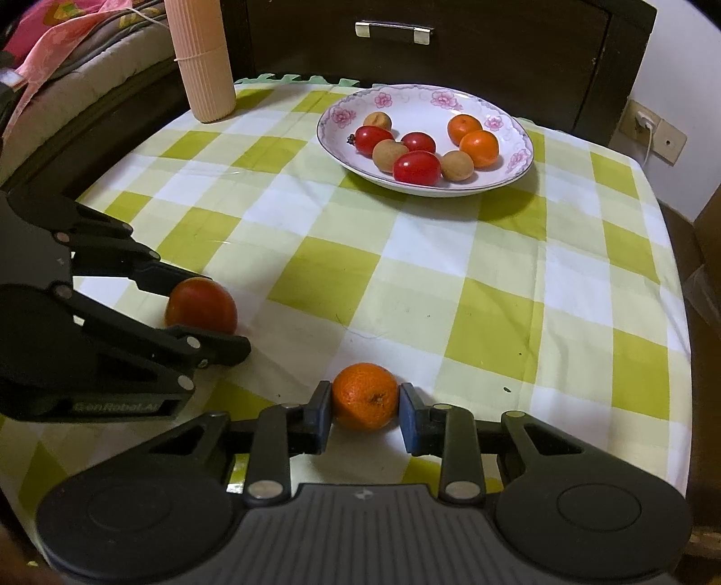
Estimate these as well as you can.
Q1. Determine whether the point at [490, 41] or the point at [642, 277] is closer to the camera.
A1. point at [642, 277]

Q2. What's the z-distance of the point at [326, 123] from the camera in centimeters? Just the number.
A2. 25.8

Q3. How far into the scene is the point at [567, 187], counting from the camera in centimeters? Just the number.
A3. 25.4

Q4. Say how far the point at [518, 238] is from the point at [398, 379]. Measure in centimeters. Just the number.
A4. 14.0

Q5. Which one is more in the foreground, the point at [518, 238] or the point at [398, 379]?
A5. point at [398, 379]

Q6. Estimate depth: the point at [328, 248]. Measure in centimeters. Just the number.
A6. 22.6

